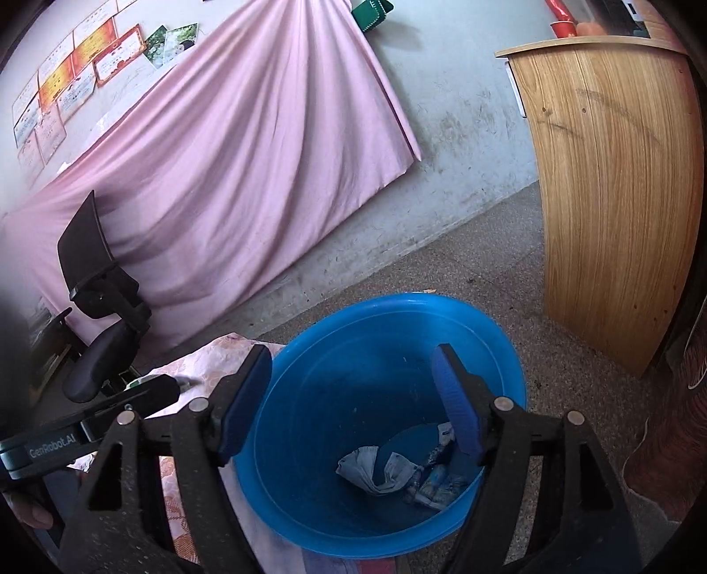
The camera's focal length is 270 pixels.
measured depth of point 516,164: 123.4 centimeters
measured depth of point 471,487: 11.8 centimeters
measured depth of point 275,57: 73.6 centimeters
measured depth of point 492,325: 20.9 centimeters
measured depth of point 265,409: 26.3 centimeters
measured depth of point 571,226: 43.6 centimeters
camera-to-point 401,502 distance: 30.1 centimeters
point 471,487 / point 571,226 distance: 57.4 centimeters
